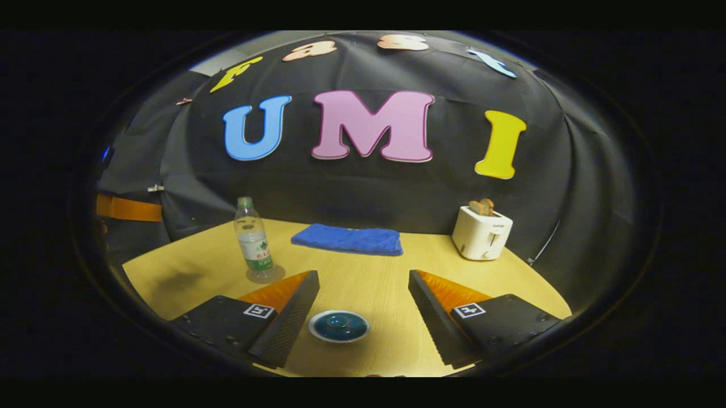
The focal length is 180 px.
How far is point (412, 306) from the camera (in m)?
0.296
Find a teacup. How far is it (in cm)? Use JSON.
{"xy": [338, 326], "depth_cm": 22.0}
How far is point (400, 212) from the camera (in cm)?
63.7
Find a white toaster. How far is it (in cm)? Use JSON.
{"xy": [482, 232], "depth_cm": 42.4}
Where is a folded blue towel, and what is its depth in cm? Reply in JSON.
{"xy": [349, 238], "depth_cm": 58.7}
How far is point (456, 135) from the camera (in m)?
0.489
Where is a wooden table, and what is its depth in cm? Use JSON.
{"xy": [363, 283], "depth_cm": 37.9}
